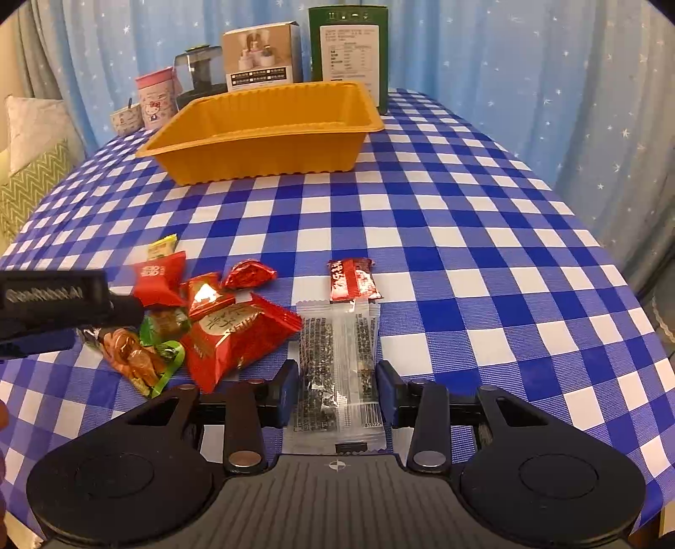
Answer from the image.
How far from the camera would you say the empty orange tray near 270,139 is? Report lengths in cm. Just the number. 28.5
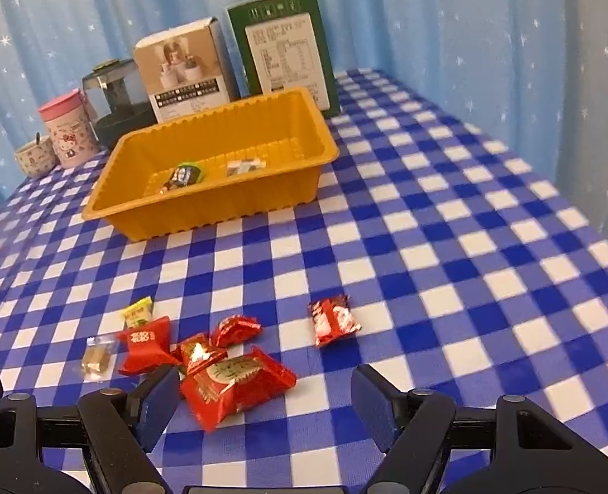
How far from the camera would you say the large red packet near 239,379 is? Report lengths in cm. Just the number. 24.9
